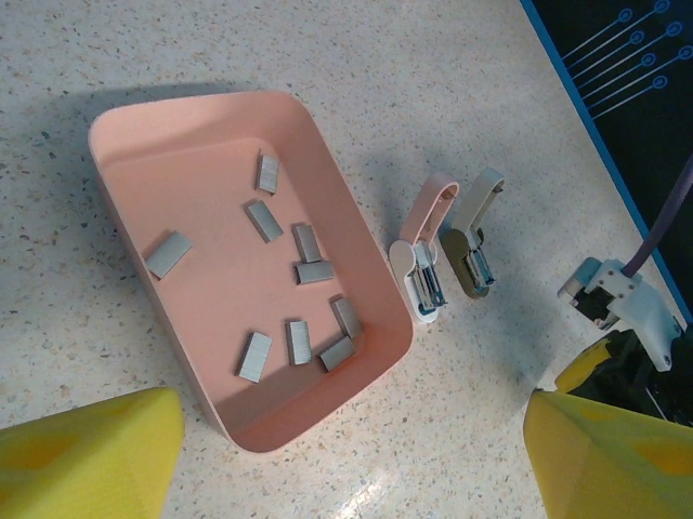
How far away does the stapler at (417, 261) sit from the point where this was shot?
A) 8 in B) 31 in C) 12 in D) 20 in
C
Pixel (43, 60) or pixel (643, 349): which one is farther away from the camera?
A) pixel (43, 60) B) pixel (643, 349)
B
Would you say pixel (436, 359) or pixel (87, 103) is farther from the camera?
A) pixel (436, 359) B) pixel (87, 103)
A
